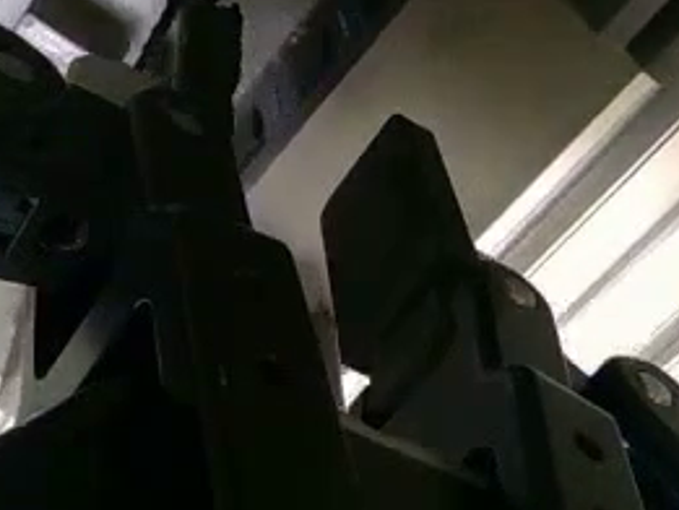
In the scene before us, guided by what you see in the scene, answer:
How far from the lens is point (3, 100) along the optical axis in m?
0.101

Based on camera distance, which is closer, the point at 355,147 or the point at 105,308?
the point at 105,308

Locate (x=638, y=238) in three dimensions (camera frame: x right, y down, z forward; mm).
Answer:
(57, -4, 203)

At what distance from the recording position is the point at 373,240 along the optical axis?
136mm

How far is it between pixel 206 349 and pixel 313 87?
8.2 cm

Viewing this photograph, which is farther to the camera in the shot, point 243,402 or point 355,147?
point 355,147

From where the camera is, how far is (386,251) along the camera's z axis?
5.22 inches

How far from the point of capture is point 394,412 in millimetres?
120

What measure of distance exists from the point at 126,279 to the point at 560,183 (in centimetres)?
11.6

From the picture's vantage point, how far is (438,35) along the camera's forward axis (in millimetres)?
167

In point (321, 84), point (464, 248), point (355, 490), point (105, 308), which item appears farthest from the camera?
point (321, 84)

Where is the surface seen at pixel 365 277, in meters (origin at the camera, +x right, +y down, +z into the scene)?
(0.003, 0.003, 0.136)

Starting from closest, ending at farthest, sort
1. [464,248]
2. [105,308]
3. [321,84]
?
[105,308]
[464,248]
[321,84]

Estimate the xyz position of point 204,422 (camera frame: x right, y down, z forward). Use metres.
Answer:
(-0.010, 0.012, 0.073)

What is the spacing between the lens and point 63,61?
0.513 ft

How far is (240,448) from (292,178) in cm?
9.8

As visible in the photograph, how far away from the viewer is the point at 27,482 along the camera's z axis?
0.072 meters

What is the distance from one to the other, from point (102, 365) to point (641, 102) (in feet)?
0.411

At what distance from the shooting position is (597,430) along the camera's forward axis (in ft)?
0.316

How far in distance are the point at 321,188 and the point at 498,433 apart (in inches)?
3.12

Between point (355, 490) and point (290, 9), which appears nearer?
point (355, 490)

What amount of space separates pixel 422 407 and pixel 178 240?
37 millimetres

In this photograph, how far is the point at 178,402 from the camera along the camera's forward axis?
78 millimetres
